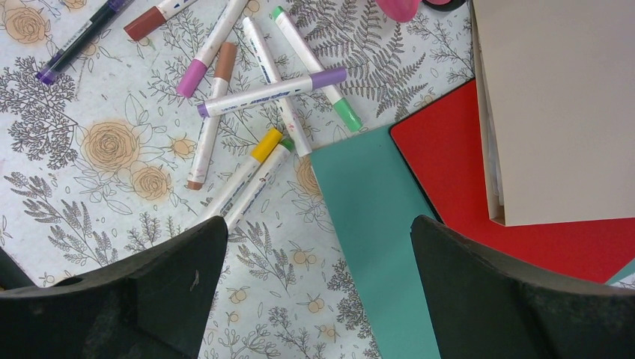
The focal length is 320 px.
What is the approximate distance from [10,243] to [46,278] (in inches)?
1.46

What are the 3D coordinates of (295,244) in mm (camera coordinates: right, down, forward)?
(-22, 55, 287)

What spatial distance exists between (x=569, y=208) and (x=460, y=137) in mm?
113

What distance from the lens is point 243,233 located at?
278 mm

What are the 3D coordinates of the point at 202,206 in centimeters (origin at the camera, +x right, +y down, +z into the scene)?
(-9.9, 1.9, 27.1)

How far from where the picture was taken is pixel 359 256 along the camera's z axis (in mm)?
294

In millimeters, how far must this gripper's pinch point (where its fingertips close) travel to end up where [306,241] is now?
144

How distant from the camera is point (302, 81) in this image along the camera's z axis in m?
0.260

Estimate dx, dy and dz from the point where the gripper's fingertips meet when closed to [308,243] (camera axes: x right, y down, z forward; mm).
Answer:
(-10, 35, 140)

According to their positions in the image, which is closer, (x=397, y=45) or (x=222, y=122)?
(x=222, y=122)

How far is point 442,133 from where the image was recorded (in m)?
0.299

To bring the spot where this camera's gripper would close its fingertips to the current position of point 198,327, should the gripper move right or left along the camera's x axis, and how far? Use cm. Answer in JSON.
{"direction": "left", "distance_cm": 4.3}

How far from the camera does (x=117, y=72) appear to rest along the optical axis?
0.255 meters

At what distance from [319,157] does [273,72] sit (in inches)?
3.16

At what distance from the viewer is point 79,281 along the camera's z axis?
0.075 m

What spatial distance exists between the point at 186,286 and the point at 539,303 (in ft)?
0.317

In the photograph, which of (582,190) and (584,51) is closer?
(582,190)

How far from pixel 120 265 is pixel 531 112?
332 millimetres

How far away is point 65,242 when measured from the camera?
0.251 m

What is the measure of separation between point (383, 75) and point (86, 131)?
0.828ft

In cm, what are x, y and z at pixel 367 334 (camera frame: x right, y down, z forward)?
(4.4, 14.2, 30.3)

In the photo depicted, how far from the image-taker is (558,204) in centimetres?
28.4

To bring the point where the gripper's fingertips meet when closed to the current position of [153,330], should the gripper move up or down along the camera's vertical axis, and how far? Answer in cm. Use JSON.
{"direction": "down", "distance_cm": 2.1}

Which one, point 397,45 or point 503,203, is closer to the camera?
point 503,203

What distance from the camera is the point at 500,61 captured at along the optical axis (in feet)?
0.972
